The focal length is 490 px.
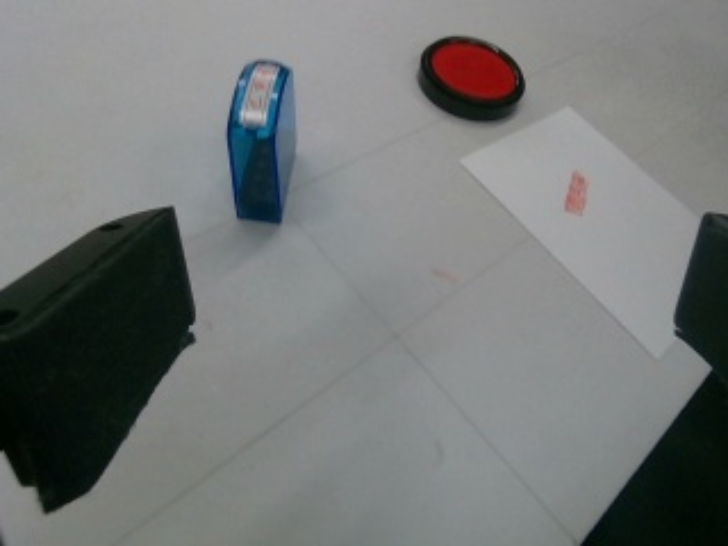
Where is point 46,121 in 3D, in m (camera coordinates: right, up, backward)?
(-0.154, 0.074, -0.250)

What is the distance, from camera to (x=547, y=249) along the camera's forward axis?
25.2 centimetres

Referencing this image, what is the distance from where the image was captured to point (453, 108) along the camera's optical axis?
294mm

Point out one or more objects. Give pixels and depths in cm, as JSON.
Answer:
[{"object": "stamp", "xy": [260, 139], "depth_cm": 19.6}]

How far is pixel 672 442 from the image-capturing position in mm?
213

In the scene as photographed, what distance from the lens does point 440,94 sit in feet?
0.962

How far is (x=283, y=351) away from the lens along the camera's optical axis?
20.2 centimetres

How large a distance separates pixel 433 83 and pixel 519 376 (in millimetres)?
182

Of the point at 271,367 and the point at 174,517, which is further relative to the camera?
the point at 271,367

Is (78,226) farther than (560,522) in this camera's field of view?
Yes

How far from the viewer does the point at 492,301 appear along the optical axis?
23.0 centimetres

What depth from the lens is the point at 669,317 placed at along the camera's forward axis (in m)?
0.240

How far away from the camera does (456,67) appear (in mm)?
306

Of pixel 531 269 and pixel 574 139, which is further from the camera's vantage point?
pixel 574 139

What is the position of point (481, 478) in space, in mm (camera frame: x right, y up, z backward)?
(45, -79, -185)

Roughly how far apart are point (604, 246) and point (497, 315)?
83 mm

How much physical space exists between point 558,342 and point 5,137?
27.5cm

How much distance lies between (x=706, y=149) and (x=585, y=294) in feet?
0.581
